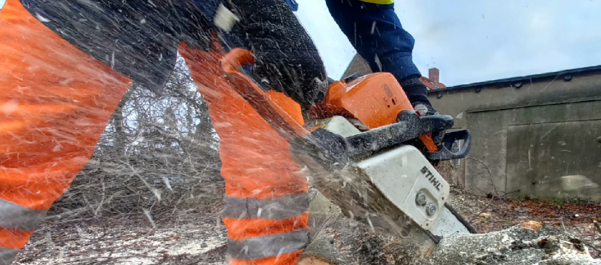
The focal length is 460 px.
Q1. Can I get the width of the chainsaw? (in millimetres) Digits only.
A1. 202

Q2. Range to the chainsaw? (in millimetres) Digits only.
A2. 702

